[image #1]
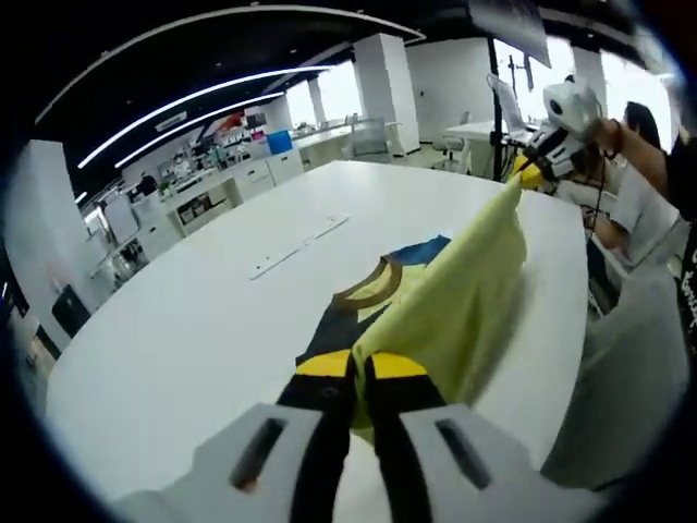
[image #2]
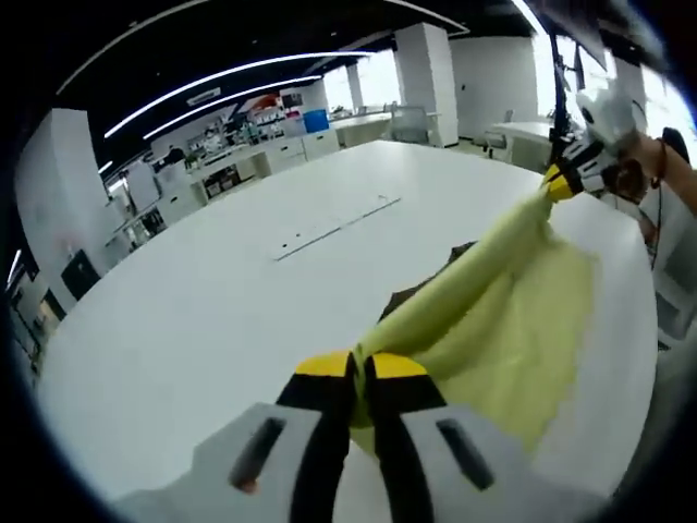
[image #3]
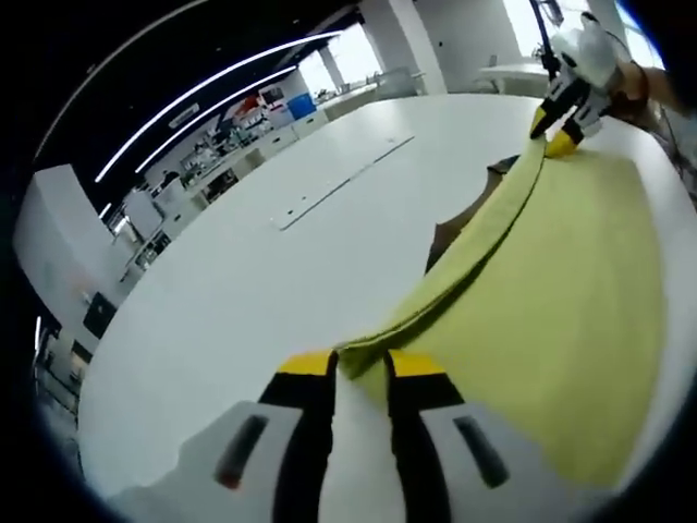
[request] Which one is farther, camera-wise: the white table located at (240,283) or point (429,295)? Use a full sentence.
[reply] Checking the white table located at (240,283) against point (429,295), the farther from the camera turns out to be the white table located at (240,283).
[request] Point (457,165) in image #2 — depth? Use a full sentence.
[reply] The z-distance from the camera to point (457,165) in image #2 is 60.3 cm.
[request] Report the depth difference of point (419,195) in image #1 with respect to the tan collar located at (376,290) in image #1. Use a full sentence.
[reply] How much farther point (419,195) in image #1 is than the tan collar located at (376,290) in image #1 from the camera: 27.3 cm.
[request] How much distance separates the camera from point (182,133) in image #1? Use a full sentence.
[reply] Point (182,133) in image #1 sits 399.7 cm from the camera.
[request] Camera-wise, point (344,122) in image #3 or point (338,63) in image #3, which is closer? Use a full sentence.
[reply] For point (344,122) in image #3 versus point (338,63) in image #3, closer to the camera is point (344,122) in image #3.
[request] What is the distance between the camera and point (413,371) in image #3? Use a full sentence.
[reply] Along the camera's viewing axis, point (413,371) in image #3 is 8.9 cm out.
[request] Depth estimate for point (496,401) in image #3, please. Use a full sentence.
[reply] Point (496,401) in image #3 lies at roughly 8.5 cm from the camera.
